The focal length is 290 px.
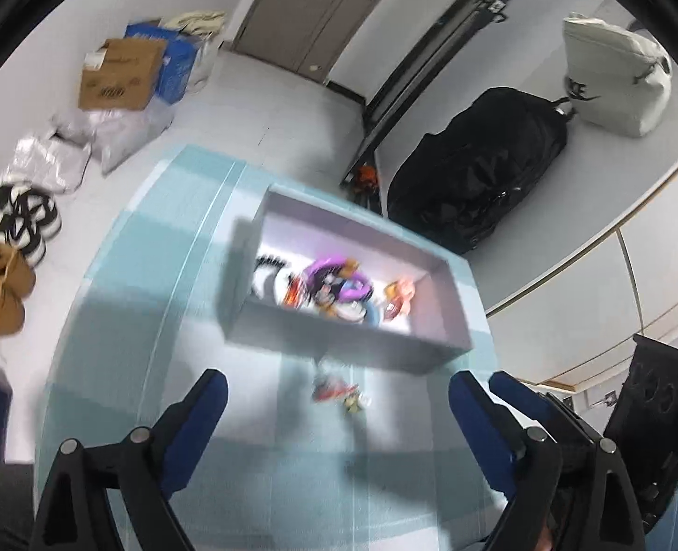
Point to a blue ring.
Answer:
[372, 314]

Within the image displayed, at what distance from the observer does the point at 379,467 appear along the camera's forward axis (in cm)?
17.8

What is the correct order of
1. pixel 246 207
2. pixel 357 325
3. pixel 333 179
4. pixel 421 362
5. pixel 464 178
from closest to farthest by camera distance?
pixel 357 325
pixel 421 362
pixel 246 207
pixel 464 178
pixel 333 179

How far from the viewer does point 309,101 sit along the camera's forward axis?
165.8cm

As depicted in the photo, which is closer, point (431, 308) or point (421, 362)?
point (421, 362)

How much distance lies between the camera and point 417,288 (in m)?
0.293

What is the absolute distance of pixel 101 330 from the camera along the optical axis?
0.133m

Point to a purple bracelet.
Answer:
[332, 269]

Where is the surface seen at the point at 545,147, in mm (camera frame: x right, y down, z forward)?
(370, -239, 383)

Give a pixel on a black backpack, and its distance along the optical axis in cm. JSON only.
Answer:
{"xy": [473, 166], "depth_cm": 46.4}

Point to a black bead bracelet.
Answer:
[267, 262]

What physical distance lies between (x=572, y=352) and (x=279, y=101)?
186.0 cm

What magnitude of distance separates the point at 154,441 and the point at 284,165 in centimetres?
115.1

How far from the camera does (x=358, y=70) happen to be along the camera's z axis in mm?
1937

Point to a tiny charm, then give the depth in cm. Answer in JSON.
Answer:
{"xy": [337, 393], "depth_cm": 18.6}

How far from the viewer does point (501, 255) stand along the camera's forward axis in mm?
529

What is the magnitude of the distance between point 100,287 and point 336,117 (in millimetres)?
1880

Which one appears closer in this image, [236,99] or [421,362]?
[421,362]

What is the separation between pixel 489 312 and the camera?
21.01 inches

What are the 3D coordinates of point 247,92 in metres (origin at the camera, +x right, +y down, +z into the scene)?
(-0.513, -1.063, 1.352)

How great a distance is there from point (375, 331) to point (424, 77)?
3.150 feet

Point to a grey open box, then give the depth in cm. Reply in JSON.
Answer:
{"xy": [346, 349], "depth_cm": 19.2}

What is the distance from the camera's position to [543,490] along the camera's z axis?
0.040 metres
